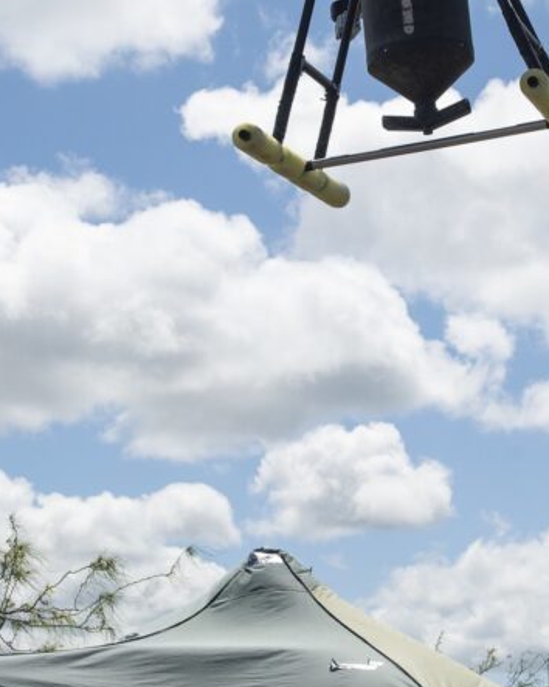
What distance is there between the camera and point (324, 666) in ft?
25.9

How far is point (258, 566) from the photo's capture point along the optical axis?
9.14 metres

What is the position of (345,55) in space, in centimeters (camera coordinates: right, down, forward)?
(34, -137, 792)

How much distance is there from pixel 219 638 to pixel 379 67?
10.0ft

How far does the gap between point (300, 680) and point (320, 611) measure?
88 centimetres

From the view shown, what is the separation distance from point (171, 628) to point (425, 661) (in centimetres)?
139

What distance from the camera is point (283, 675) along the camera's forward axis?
790 centimetres

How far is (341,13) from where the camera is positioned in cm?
802

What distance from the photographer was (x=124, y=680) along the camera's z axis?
8.08 m

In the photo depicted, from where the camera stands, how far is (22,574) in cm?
1382

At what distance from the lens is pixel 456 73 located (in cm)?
735

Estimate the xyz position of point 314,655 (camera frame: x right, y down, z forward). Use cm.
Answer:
(19, 152, 803)

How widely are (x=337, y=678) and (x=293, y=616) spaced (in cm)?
93

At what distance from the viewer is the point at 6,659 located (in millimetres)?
8119

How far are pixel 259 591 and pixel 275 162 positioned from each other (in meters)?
2.73

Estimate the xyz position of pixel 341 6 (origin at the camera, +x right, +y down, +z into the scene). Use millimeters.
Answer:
(326, -1614, 8017)

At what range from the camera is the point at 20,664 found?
810 cm

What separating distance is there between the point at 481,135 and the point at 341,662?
8.54 ft
